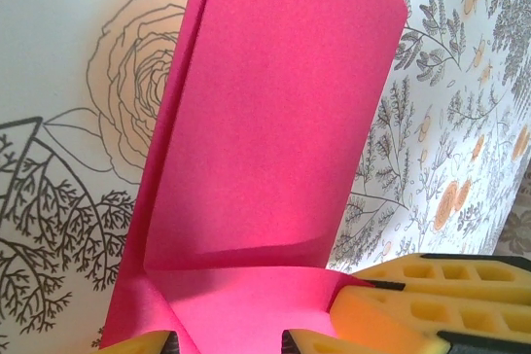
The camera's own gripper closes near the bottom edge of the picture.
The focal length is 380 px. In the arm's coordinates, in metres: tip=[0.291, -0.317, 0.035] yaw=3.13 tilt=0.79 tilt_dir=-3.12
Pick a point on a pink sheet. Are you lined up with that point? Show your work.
Pink sheet: at (283, 56)
Spot straight below the gripper: (183, 312)
Offset right in the picture ≈ 0.038 m
Offset up in the picture ≈ 0.064 m
Picture right, in the arm's axes = (cos(yaw), sin(yaw)) = (cos(3.13), sin(3.13)) = (-1.000, 0.012)
Picture up, in the arm's axes = (-sin(yaw), cos(yaw)) = (-0.012, -1.000)
Move = offset right × picture right + offset up × picture up = 0.038 × (-1.000, 0.012) + 0.064 × (-0.012, -1.000) = (-0.039, -0.064) m
Target = tip + move = (0.291, -0.317) + (-0.039, -0.064) = (0.252, -0.381) m
Distance to move = √((-0.039)² + (-0.064)²) = 0.075 m
Lined up (within 0.02 m)? 0.075 ≥ 0.02, so no
